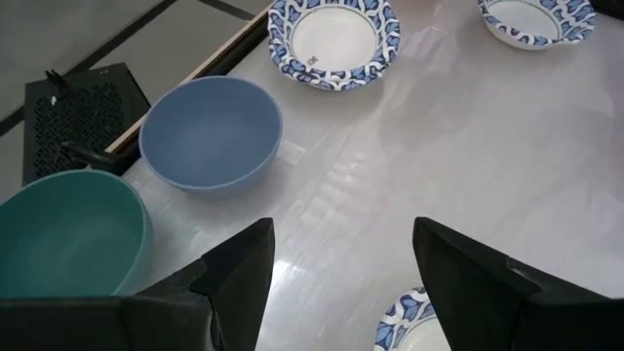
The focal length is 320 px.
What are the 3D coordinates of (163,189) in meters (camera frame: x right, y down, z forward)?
(-0.184, 0.014, 0.381)

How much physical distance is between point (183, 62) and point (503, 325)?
1.779 meters

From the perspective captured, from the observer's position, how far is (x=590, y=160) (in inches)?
17.25

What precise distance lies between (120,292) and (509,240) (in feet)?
1.350

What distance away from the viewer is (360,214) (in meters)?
0.378

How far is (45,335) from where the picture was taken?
36 mm

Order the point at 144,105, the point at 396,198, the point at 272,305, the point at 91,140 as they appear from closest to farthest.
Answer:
the point at 272,305 → the point at 396,198 → the point at 91,140 → the point at 144,105

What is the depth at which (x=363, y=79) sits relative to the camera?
414 millimetres

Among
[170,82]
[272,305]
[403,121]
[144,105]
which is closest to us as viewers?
[272,305]

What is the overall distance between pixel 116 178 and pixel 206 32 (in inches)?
65.38

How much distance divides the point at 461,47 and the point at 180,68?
4.601 ft

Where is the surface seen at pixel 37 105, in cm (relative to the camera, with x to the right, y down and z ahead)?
(-66.0, -17.3, 74.2)

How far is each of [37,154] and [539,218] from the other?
92.8 cm

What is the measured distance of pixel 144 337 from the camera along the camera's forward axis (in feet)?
0.130

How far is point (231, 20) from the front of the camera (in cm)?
178.3

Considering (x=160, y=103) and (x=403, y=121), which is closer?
(x=160, y=103)

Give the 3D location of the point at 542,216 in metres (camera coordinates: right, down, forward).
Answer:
(0.283, 0.048, 0.389)

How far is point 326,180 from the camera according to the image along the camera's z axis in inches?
15.74

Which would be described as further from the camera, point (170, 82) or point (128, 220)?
point (170, 82)

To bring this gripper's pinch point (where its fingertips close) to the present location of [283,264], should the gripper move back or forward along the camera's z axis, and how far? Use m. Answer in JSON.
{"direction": "forward", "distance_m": 0.232}

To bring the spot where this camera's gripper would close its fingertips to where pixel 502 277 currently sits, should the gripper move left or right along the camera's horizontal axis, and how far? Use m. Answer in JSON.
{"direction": "right", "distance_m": 0.028}

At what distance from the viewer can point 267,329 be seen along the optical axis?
1.011ft

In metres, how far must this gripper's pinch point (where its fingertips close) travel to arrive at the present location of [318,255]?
0.249

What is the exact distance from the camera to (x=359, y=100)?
473 millimetres

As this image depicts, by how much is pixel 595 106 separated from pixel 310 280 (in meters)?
0.521

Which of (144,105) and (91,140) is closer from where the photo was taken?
(91,140)

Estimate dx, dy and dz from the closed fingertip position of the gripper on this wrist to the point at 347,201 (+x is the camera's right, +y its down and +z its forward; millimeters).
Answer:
(29, 9, 277)
